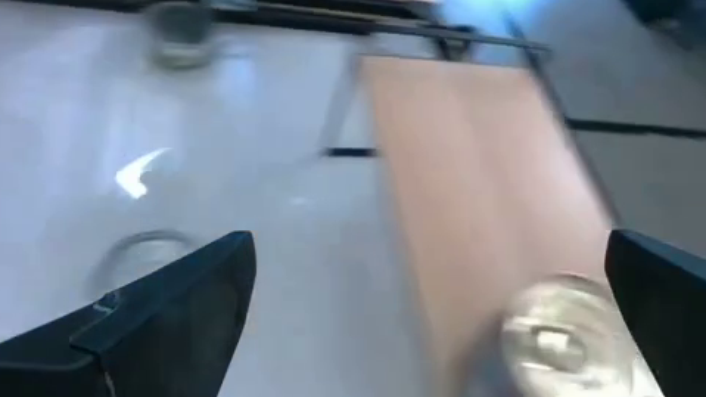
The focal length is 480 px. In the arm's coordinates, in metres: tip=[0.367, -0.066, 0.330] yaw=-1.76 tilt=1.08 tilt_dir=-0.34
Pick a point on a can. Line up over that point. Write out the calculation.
Can: at (557, 385)
Spot straight below the gripper: below the image
Offset right in the image ≈ 0.099 m
Offset up in the image ≈ 0.011 m
Image right, in the arm's axes = (cos(yaw), sin(yaw)) = (cos(-1.76), sin(-1.76)) = (-0.188, -0.982)
Image up, in the arm's axes = (-sin(yaw), cos(yaw)) = (0.982, -0.188)
Move = offset right × image right + offset up × image up = 0.099 × (-0.188, -0.982) + 0.011 × (0.982, -0.188) = (-0.008, -0.099) m
New position = tip + move = (0.367, -0.066) + (-0.008, -0.099) = (0.359, -0.165) m
Length of the move = √((-0.008)² + (-0.099)²) = 0.099 m
Already lined up (within 0.02 m)? 0.099 ≥ 0.02, so no
